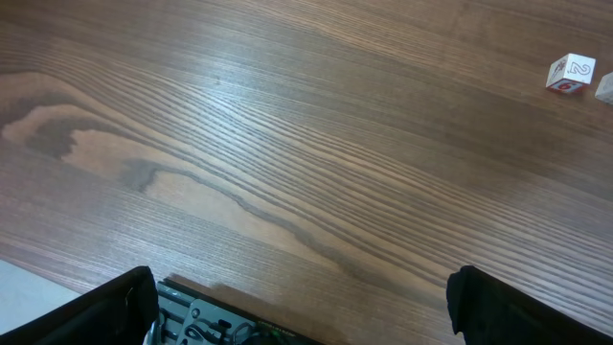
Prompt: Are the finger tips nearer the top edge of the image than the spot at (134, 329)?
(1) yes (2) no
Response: 1

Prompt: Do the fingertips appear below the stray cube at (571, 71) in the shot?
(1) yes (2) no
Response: 1

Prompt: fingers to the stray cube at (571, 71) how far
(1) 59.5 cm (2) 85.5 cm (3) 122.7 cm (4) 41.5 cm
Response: 4

